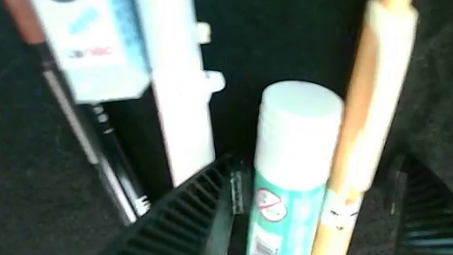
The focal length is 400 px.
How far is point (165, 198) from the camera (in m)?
0.103
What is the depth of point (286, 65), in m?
0.126
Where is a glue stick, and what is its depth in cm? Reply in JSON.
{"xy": [293, 133], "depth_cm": 11.6}
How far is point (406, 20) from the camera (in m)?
0.108
